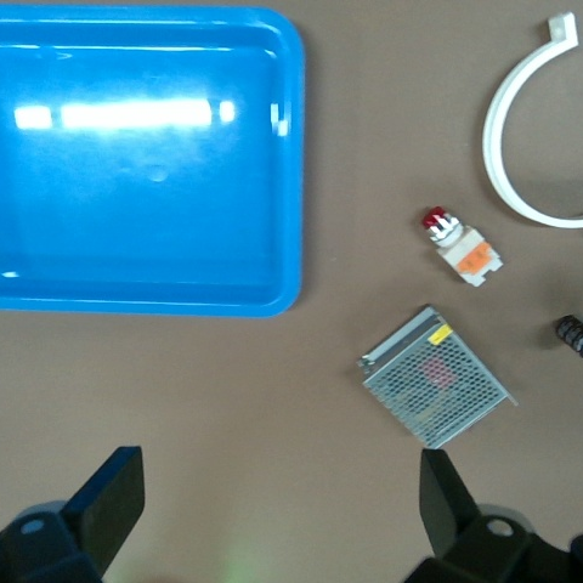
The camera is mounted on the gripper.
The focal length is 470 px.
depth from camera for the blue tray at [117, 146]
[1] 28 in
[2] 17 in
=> [2]
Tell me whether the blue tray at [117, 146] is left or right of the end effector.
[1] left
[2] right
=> [1]
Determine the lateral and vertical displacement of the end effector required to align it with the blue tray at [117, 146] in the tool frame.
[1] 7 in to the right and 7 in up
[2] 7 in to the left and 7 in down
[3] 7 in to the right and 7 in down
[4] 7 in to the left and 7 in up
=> [4]
